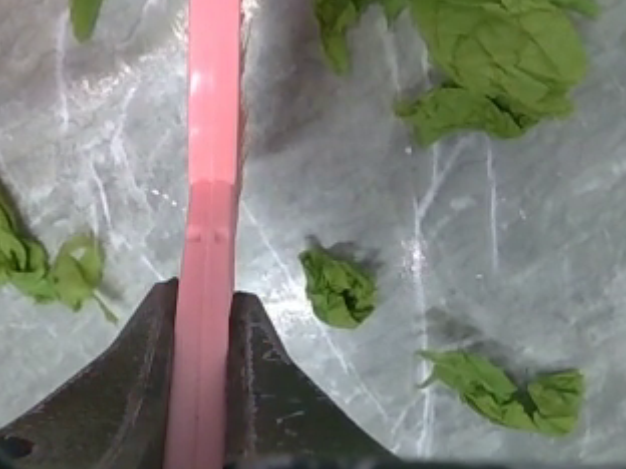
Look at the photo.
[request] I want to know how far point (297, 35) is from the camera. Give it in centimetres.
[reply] Close to 29.6cm.
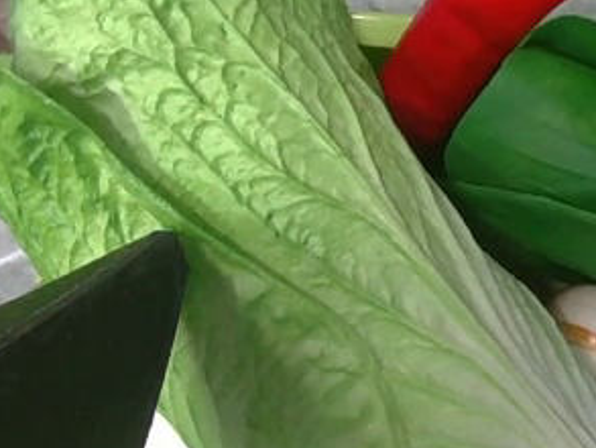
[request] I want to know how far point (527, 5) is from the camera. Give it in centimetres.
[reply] Close to 16.0cm.
